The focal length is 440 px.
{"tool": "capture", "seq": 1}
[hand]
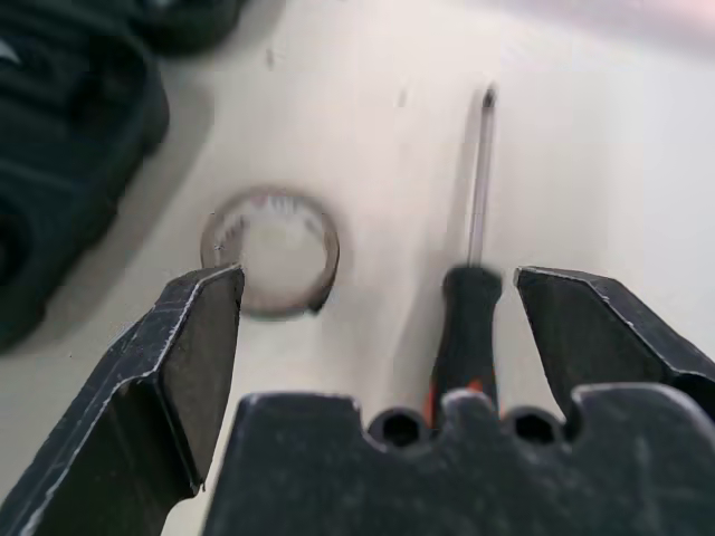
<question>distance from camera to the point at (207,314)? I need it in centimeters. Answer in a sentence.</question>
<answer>It's about 7.6 centimetres away.</answer>
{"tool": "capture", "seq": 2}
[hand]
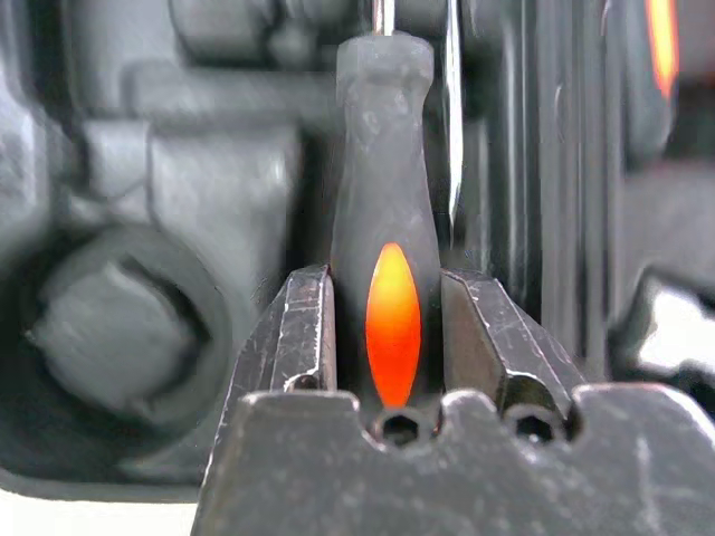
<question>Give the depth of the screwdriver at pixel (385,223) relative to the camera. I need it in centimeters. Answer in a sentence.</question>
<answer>I'd say 8.7 centimetres.</answer>
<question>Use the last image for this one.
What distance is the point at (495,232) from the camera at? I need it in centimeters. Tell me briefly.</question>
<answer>About 11.4 centimetres from the camera.</answer>
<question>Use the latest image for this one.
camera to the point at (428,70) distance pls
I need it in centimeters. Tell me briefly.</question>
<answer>Around 9.1 centimetres.</answer>
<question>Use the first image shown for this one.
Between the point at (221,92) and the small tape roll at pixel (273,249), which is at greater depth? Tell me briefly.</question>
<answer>The point at (221,92), by depth.</answer>
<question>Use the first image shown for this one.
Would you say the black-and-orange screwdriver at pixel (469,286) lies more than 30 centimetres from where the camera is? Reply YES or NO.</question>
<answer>NO</answer>
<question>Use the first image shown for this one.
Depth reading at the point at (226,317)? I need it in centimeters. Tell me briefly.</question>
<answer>About 9.0 centimetres.</answer>
